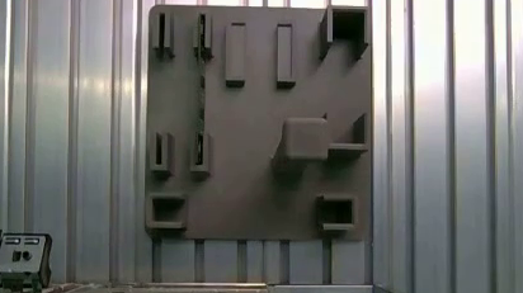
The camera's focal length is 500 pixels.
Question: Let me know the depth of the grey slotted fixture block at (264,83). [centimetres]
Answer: 46.4 cm

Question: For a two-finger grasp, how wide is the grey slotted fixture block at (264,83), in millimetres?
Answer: 201 mm

